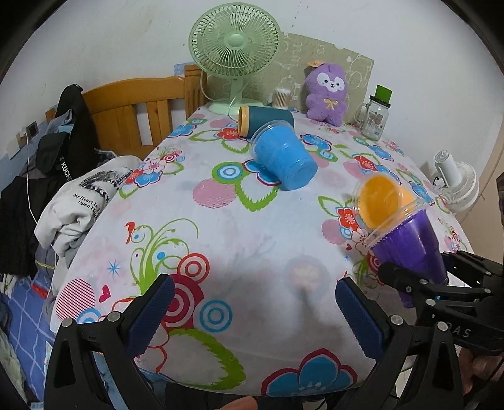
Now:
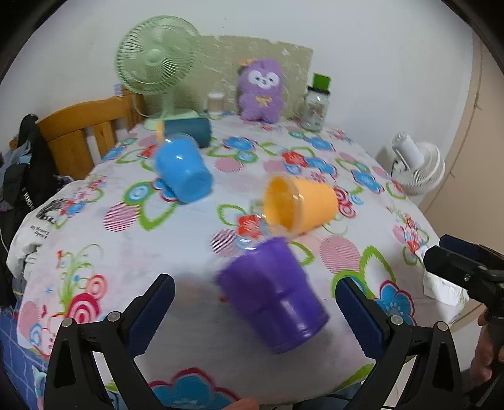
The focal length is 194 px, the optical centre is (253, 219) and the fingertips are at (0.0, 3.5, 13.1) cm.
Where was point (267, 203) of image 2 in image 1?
[361, 200]
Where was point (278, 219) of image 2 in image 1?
[368, 215]
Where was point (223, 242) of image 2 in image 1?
[330, 230]
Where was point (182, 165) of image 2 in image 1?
[289, 151]
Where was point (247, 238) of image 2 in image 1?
[349, 229]
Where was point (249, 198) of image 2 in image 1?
[340, 193]
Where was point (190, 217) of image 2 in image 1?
[294, 203]
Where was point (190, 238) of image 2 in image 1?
[301, 223]
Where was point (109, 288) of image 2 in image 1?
[213, 270]
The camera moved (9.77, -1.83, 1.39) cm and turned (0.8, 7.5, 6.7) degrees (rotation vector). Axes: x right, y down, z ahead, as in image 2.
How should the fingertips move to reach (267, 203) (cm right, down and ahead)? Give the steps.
Same point in image 1: (361, 200)
Lens distortion: too large to triangulate
Estimated depth ≈ 24.0 cm
Right of the camera = (x - centre x) * depth / focal length = (267 - 253) * 24.0 / 194 = 1.7 cm
Down from the camera = (y - centre y) * depth / focal length = (203 - 219) * 24.0 / 194 = -2.0 cm
From the fingertips = (right, down, depth) - fingertips = (1.7, -2.0, 24.0) - (0.0, 3.5, 13.1) = (1.7, -5.5, 10.9) cm
Between the fingers? no
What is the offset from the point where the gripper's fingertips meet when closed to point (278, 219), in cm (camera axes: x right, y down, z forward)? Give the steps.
Same point in image 1: (368, 215)
Lens distortion: too large to triangulate
Estimated depth ≈ 23.7 cm
Right of the camera = (x - centre x) * depth / focal length = (278 - 253) * 23.7 / 194 = 3.1 cm
Down from the camera = (y - centre y) * depth / focal length = (219 - 219) * 23.7 / 194 = 0.0 cm
From the fingertips = (right, down, depth) - fingertips = (3.1, 0.0, 23.7) - (0.0, 3.5, 13.1) = (3.1, -3.5, 10.6) cm
Between the fingers? no
